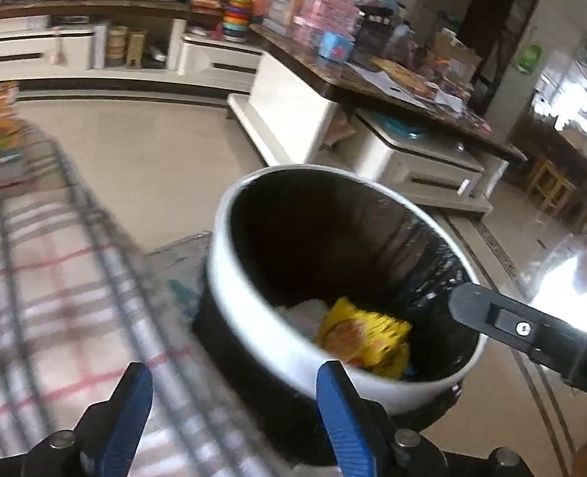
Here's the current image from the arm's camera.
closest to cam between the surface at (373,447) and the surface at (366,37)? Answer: the surface at (373,447)
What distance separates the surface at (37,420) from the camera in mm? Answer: about 104 millimetres
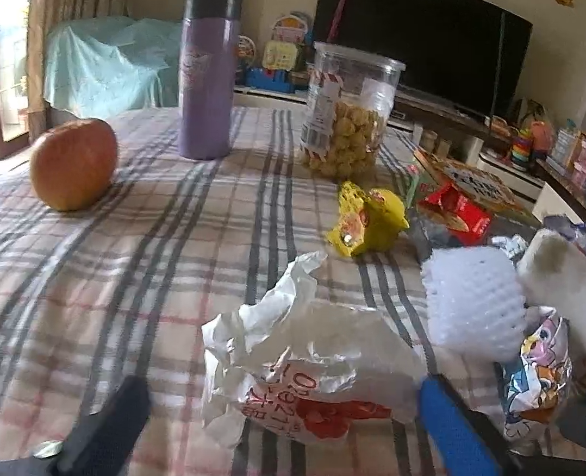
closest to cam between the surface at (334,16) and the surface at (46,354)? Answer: the surface at (46,354)
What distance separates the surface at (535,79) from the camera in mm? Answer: about 1431 millimetres
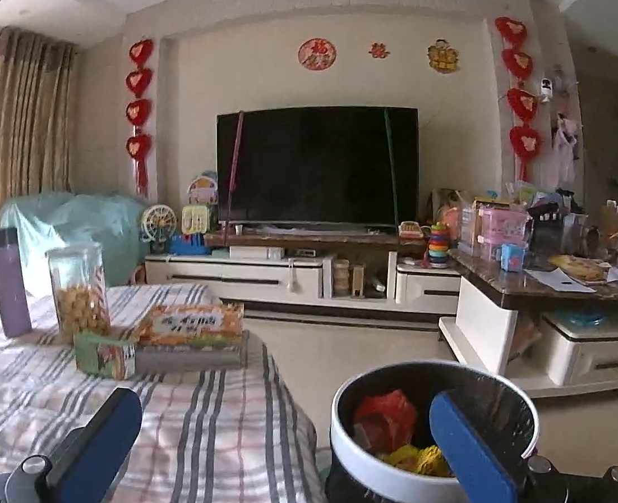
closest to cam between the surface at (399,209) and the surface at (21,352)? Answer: the surface at (21,352)
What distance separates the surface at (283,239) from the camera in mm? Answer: about 1871 millimetres
